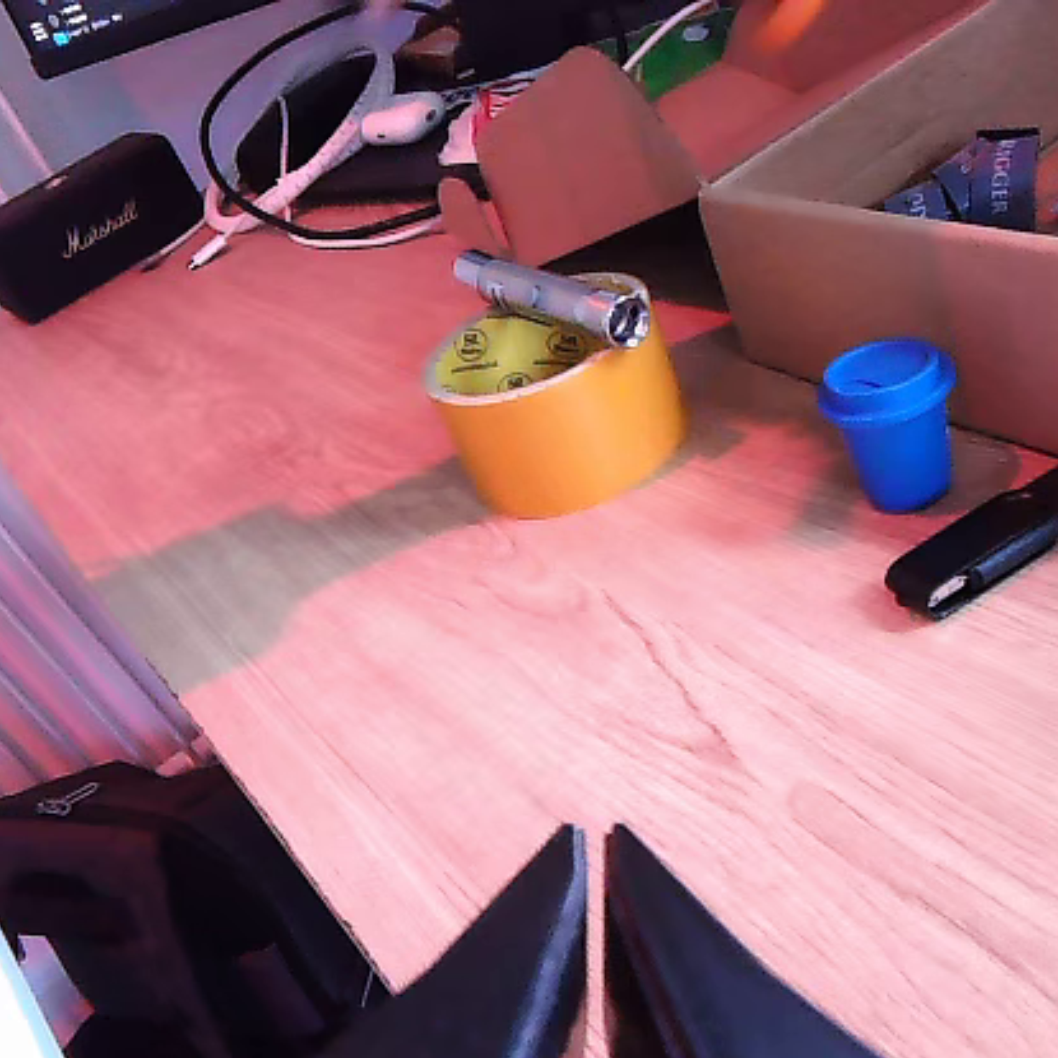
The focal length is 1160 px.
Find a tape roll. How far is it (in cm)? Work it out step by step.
Location: (562, 421)
Edge pixels: (454, 438), (671, 365)
Size in the image = sqrt((671 - 454)^2 + (438 - 365)^2) = 229 px
True size: about 7.9 cm
Depth = focal length * true size / size in the image = 1160 * 7.9 / 229 = 40.0 cm
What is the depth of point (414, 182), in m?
0.743
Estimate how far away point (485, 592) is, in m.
0.390
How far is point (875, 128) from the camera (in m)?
0.432
